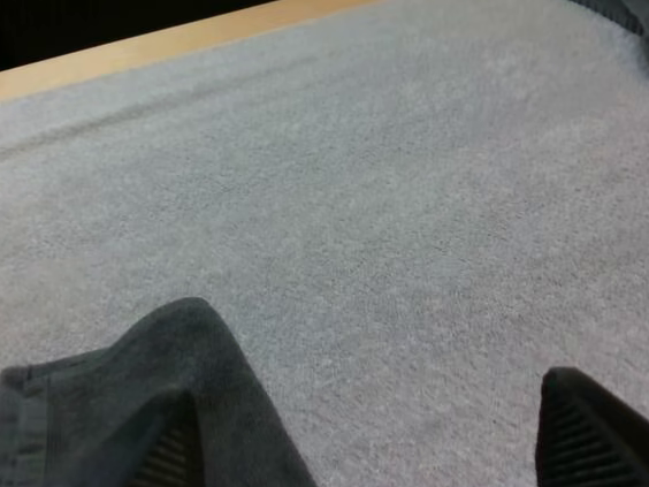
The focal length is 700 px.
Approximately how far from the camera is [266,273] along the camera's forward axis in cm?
38.4

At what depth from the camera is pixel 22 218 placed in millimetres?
435

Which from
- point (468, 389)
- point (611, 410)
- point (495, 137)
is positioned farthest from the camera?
point (495, 137)

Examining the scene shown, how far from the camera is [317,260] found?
1.268ft

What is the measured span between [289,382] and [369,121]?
8.12 inches

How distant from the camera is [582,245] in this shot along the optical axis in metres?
0.38

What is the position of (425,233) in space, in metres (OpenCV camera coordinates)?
(0.057, -0.006, 0.394)

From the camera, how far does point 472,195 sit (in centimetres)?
41.1

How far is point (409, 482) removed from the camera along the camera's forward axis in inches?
11.68

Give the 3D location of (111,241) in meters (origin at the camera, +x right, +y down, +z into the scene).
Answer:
(-0.124, -0.001, 0.413)

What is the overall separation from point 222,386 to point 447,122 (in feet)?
0.77

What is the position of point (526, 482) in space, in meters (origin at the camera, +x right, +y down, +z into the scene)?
(0.085, 0.101, 0.294)

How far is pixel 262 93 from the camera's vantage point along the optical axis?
1.653ft

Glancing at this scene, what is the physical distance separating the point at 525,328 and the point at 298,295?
0.383 feet

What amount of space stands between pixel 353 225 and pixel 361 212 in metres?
0.01

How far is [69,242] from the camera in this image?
16.35 inches

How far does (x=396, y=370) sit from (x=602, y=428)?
253mm

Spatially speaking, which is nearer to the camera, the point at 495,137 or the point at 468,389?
the point at 468,389

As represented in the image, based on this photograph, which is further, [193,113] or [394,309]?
[193,113]

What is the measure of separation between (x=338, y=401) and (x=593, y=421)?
0.25m

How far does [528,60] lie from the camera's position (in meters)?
0.50

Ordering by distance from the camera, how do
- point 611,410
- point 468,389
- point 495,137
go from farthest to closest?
point 495,137 → point 468,389 → point 611,410

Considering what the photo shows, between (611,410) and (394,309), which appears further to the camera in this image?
(394,309)
